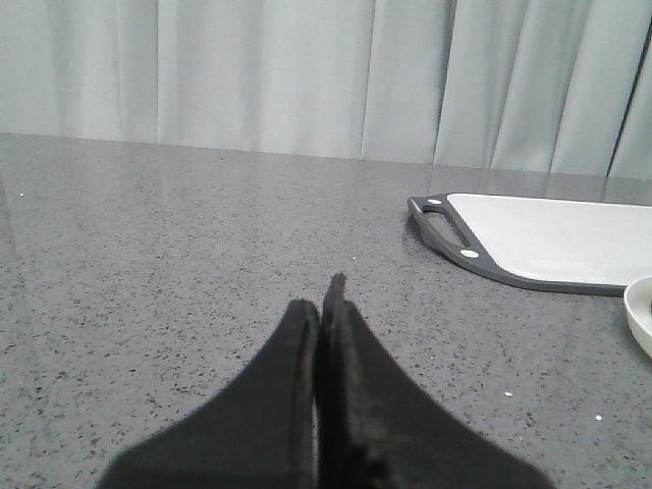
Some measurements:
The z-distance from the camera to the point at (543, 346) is 31.3 centimeters.
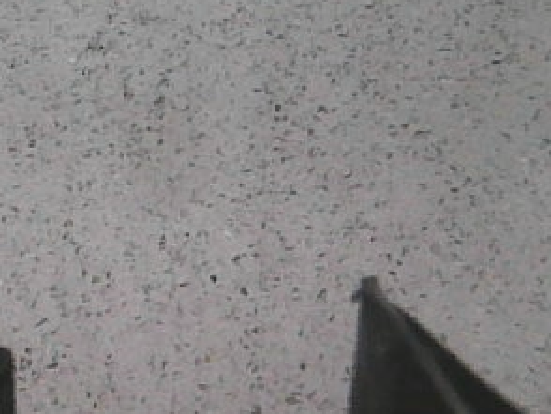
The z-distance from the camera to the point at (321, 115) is 31.9 centimeters.
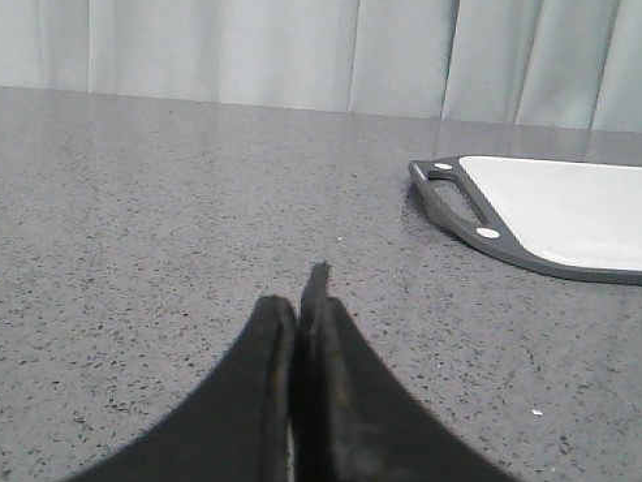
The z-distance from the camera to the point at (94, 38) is 73.6 centimeters.
